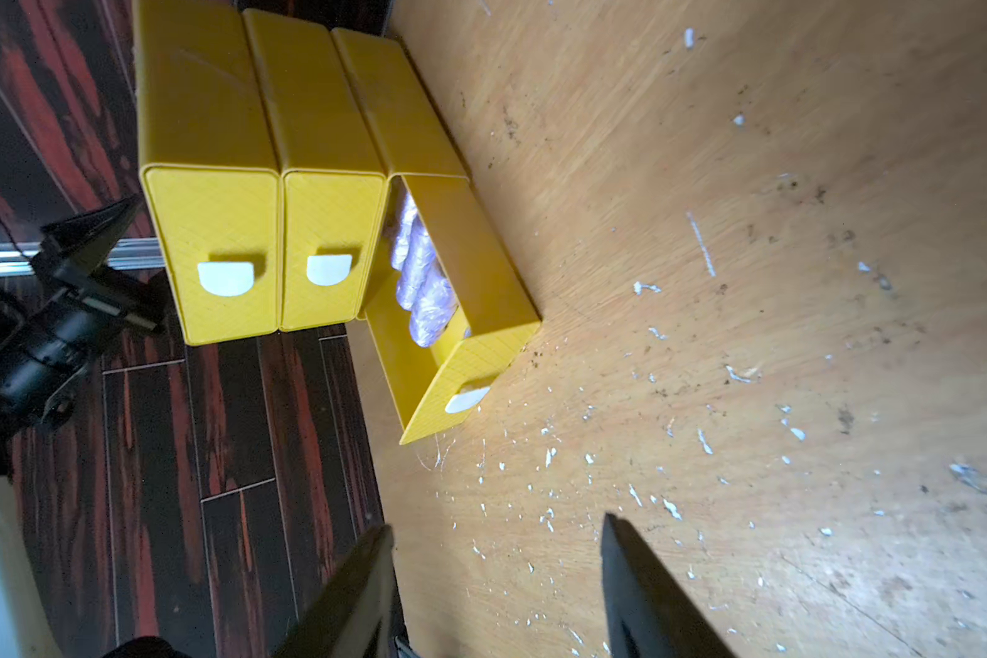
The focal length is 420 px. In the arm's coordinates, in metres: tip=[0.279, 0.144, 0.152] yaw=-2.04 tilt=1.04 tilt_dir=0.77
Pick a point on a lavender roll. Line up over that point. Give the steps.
Lavender roll: at (435, 307)
Spot straight below the gripper: (798, 406)
Offset right in the image ≈ -0.270 m
Offset up in the image ≈ 0.000 m
Image right, in the arm's axes = (cos(yaw), sin(yaw)) = (cos(-2.04), sin(-2.04)) = (-0.452, -0.892)
Image up, in the arm's axes = (-sin(yaw), cos(yaw)) = (0.892, -0.452)
Move = offset right · image right + offset up · image up = -0.270 · (-0.452, -0.892) + 0.000 · (0.892, -0.452) = (0.122, 0.241) m
New position = tip + move = (0.279, 0.144) + (0.122, 0.241) = (0.401, 0.385) m
Length of the move = √(0.122² + 0.241²) = 0.270 m
Lined up before moving (within 0.02 m)? 0.270 ≥ 0.02, so no
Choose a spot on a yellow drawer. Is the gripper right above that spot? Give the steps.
Yellow drawer: at (209, 165)
Spot straight below the gripper: (798, 406)
Offset right in the image ≈ -0.249 m
Offset up in the image ≈ 0.100 m
Image right, in the arm's axes = (cos(yaw), sin(yaw)) = (cos(-2.04), sin(-2.04)) = (-0.452, -0.892)
Image up, in the arm's axes = (-sin(yaw), cos(yaw)) = (0.892, -0.452)
Move = offset right · image right + offset up · image up = -0.249 · (-0.452, -0.892) + 0.100 · (0.892, -0.452) = (0.202, 0.177) m
New position = tip + move = (0.279, 0.144) + (0.202, 0.177) = (0.481, 0.321) m
Length of the move = √(0.202² + 0.177²) = 0.269 m
Lined up (within 0.02 m)? 0.269 ≥ 0.02, so no
